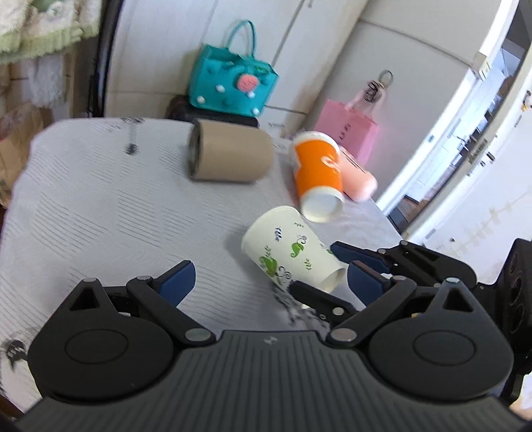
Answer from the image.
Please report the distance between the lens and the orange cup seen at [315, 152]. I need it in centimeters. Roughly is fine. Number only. 36
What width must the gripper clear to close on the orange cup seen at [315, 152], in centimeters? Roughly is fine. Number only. 7
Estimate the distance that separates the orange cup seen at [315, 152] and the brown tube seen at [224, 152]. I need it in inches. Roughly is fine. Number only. 6
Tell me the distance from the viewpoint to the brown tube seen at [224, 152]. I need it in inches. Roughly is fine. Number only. 11
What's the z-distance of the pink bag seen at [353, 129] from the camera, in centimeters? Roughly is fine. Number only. 97
